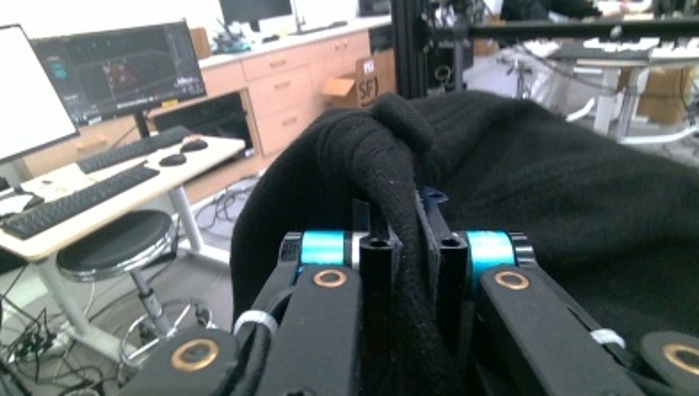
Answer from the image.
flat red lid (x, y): Not in the image.
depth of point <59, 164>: 6.1 feet.
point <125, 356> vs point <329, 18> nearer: Point <125, 356>.
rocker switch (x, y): Rocker switch not visible.
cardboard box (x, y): <367, 77>
